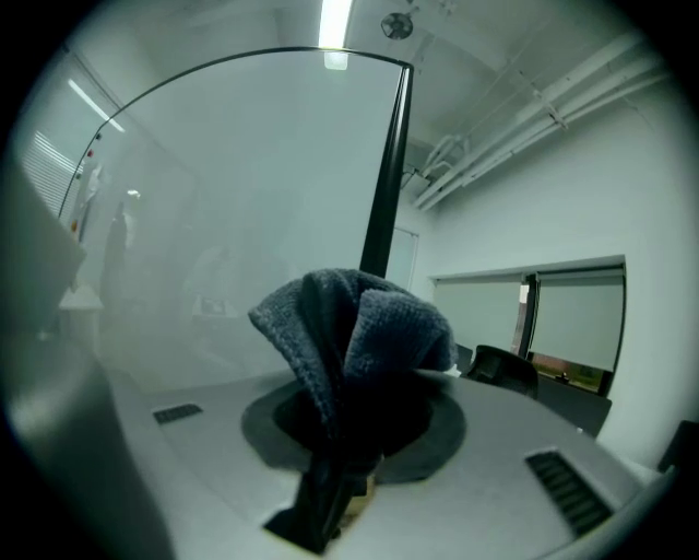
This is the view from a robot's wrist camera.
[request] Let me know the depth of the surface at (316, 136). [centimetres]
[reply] 14.5 cm
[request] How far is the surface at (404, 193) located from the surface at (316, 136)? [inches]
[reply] 106.3 in
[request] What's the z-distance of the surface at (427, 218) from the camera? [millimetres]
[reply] 2365 mm
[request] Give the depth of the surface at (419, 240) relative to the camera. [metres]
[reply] 2.335 m
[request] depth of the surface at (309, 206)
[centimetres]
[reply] 14.8 cm
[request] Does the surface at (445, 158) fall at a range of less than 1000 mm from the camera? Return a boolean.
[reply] False
